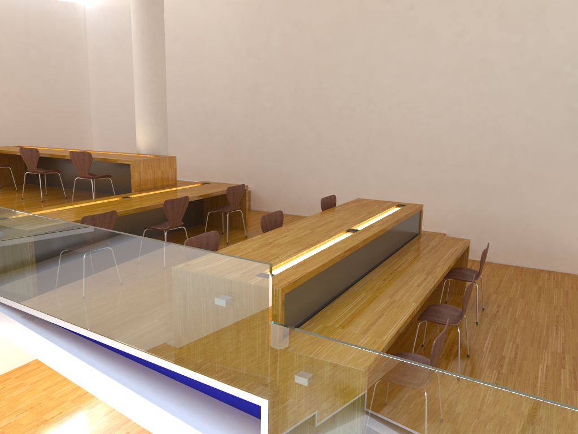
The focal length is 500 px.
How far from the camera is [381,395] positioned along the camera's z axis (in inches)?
92.5

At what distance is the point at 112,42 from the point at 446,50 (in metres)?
5.99

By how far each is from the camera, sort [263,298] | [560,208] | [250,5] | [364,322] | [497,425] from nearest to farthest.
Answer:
[497,425] → [263,298] → [364,322] → [560,208] → [250,5]

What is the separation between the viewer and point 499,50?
6.13 m

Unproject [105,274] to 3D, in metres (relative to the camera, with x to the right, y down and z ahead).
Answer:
(-1.23, 0.38, 3.36)

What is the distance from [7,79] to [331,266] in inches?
288

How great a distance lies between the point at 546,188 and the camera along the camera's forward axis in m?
6.14

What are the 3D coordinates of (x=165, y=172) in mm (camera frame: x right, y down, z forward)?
(-1580, -575, 6412)

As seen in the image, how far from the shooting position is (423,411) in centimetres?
225

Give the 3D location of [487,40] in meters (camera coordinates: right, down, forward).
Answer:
(2.45, -2.18, 6.17)

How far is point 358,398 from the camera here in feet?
7.94

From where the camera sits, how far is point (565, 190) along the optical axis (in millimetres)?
6040

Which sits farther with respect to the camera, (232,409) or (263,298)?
(232,409)

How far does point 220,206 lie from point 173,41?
3361 millimetres

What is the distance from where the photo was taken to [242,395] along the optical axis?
2836 millimetres

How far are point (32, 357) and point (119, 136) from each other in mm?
4360

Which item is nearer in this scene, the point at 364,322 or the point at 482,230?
the point at 364,322

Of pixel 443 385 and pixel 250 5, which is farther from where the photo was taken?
pixel 250 5

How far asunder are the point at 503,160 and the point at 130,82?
6461 millimetres

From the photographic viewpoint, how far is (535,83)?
19.7 ft

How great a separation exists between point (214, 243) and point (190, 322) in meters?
0.80

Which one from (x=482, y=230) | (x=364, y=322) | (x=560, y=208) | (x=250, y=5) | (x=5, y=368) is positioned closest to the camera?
(x=364, y=322)

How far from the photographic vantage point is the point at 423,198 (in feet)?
22.6
